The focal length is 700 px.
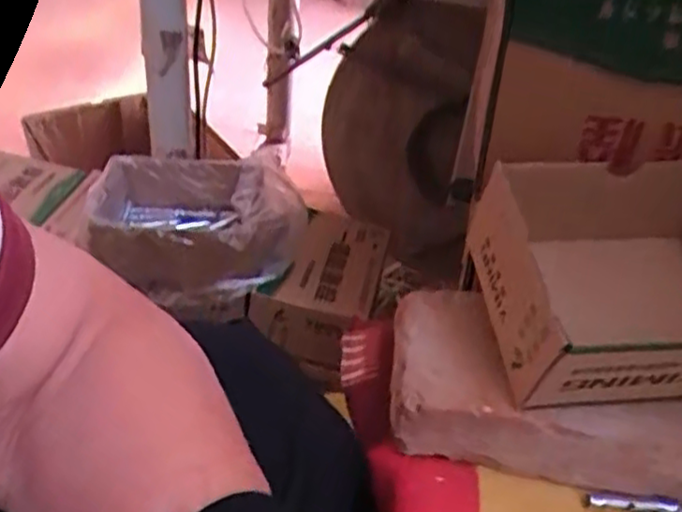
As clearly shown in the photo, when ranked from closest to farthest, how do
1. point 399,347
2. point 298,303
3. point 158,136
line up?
point 399,347, point 298,303, point 158,136

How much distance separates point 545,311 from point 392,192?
76.8 centimetres

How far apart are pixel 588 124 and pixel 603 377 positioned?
224 millimetres

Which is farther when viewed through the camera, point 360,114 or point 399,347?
point 360,114

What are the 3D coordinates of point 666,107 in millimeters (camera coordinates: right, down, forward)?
(230, -105, 496)

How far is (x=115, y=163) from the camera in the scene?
806 mm

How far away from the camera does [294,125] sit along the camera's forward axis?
1.514m

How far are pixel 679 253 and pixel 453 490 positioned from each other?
23.0cm

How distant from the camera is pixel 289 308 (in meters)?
0.773

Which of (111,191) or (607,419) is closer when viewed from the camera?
(607,419)

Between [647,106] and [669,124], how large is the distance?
5.0cm

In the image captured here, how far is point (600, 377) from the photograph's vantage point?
0.391 metres

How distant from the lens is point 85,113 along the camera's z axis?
1454mm

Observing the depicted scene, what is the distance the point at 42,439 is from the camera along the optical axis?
0.294 meters

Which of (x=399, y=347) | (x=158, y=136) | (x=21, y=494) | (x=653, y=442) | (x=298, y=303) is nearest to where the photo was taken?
(x=21, y=494)

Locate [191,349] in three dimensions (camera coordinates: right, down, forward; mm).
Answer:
(-72, 45, 338)

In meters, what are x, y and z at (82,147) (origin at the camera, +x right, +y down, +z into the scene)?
(-0.527, -0.221, 1.435)

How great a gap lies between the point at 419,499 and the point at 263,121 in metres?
1.289

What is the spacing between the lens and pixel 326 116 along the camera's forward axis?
112.9 centimetres

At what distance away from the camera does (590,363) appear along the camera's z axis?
1.219ft

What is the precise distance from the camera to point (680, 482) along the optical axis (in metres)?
0.428

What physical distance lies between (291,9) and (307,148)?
30.3cm

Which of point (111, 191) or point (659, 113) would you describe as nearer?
point (659, 113)
